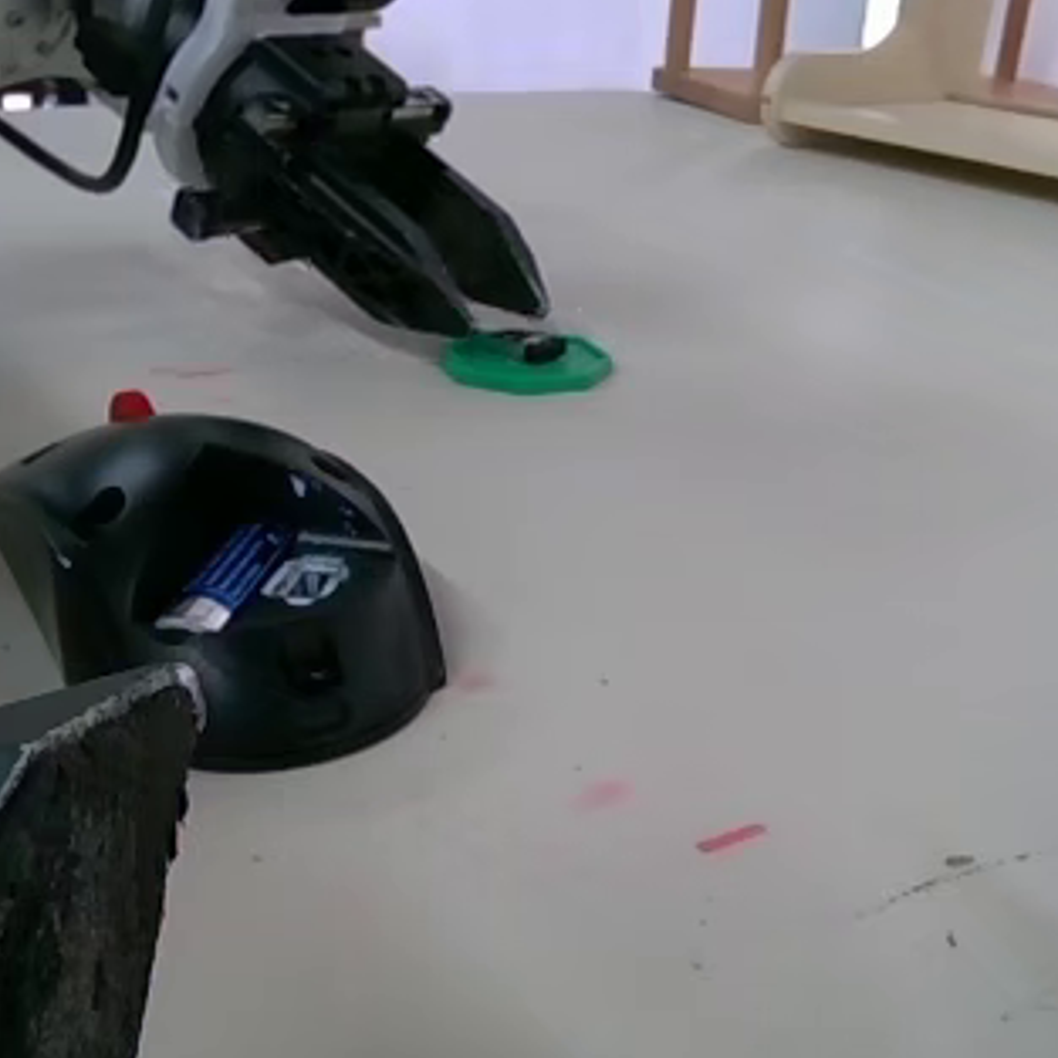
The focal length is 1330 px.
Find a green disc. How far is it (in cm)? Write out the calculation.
Position in the image: (522, 363)
Opposite edges: (444, 363), (610, 363)
Size in the image = 610 − 444 = 166 px
True size ≈ 4.5 cm
Depth = focal length × true size ÷ size in the image = 1330 × 4.5 ÷ 166 = 36.1 cm
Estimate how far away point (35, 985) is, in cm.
7.1
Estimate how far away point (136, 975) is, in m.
0.089
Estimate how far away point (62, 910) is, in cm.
7.5
